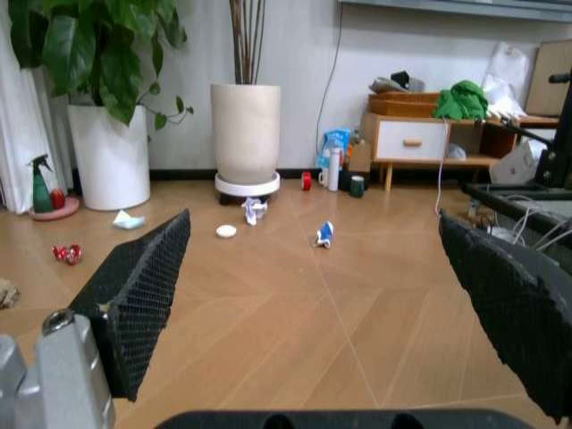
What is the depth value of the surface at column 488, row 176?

Looks like 2142 mm.

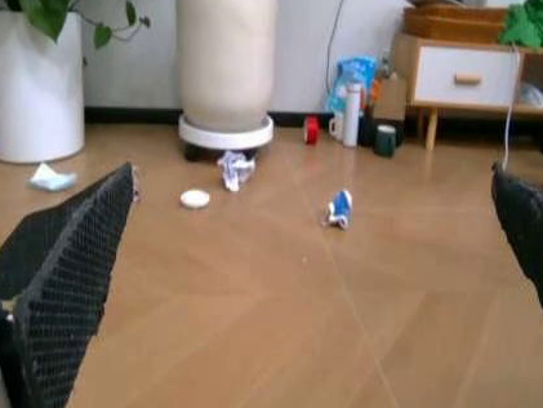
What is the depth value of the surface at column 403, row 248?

Looks like 1175 mm.

